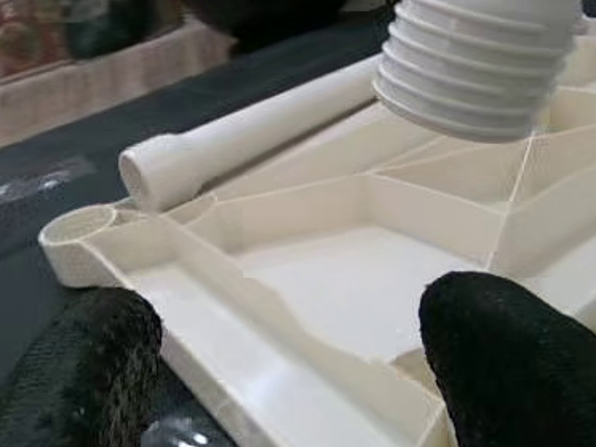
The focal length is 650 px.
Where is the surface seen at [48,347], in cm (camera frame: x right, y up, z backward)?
(-3.1, -1.5, -7.7)

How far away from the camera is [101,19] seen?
4.114ft

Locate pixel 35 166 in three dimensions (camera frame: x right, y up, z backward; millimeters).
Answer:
(-281, 61, -675)

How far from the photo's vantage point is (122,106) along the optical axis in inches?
32.32

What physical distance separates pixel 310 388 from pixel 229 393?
4.1cm

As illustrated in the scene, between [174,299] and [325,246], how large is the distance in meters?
0.093

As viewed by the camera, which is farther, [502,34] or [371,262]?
[371,262]

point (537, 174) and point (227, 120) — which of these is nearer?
point (537, 174)

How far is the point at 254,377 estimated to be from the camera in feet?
0.942

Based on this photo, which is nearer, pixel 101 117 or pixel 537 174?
pixel 537 174

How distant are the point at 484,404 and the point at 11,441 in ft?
0.191

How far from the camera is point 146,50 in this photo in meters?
1.285

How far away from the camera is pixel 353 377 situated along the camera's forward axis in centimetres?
25.5

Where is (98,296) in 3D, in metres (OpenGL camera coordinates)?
(-0.031, -0.011, -0.097)

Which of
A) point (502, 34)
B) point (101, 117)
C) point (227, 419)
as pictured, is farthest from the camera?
point (101, 117)

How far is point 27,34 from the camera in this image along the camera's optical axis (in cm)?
120.5

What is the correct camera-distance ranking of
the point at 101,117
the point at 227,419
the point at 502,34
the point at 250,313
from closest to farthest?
the point at 502,34 → the point at 227,419 → the point at 250,313 → the point at 101,117

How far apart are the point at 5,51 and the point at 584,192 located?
3.798 feet

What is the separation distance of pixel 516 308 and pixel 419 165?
31.3cm

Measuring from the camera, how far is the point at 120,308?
0.094 meters

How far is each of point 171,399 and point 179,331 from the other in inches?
1.48

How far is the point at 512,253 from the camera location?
310 millimetres

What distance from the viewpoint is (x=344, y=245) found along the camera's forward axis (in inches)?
14.94
